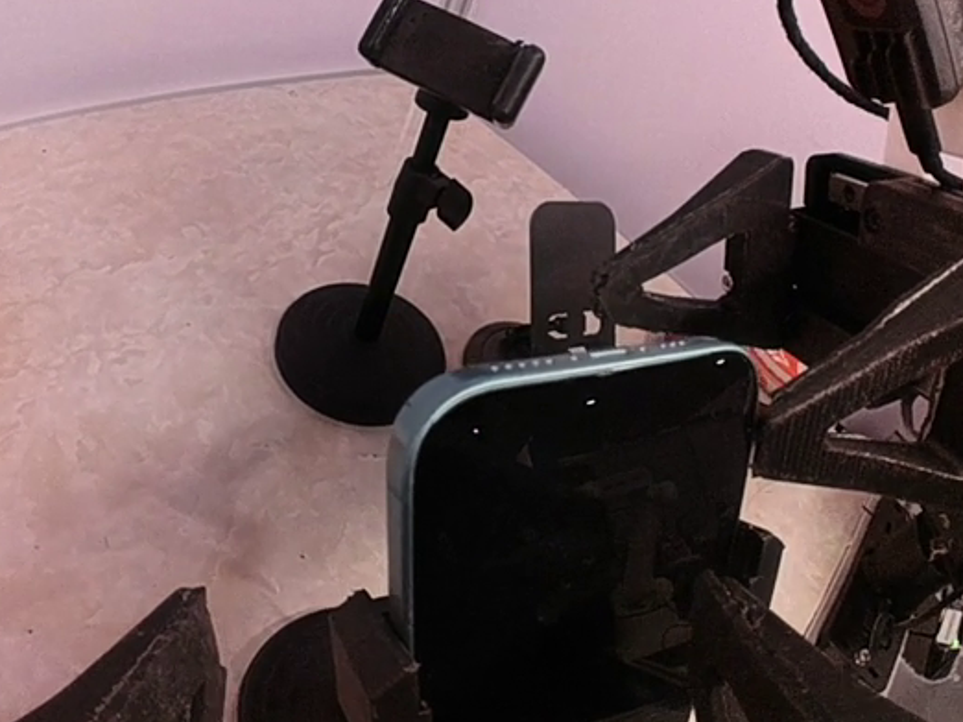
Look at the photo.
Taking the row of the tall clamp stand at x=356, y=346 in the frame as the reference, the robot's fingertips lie below it.
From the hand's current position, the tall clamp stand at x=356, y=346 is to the left.
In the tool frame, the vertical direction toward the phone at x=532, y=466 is up.
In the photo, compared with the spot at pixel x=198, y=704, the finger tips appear higher.
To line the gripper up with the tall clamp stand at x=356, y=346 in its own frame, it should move 57 millimeters left and 121 millimeters down.
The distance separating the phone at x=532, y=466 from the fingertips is 31 millimeters.
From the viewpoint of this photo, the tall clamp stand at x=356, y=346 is 415 millimeters away.
